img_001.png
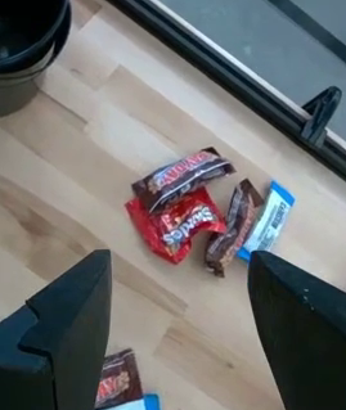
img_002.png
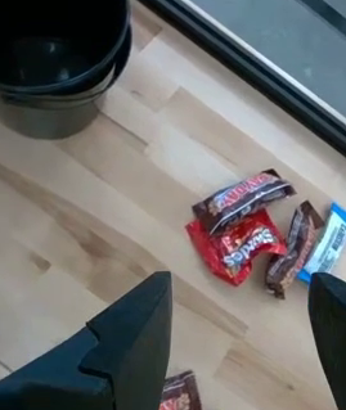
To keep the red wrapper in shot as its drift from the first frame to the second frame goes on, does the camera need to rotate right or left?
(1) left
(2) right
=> 2
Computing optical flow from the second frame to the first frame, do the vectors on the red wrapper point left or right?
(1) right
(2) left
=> 2
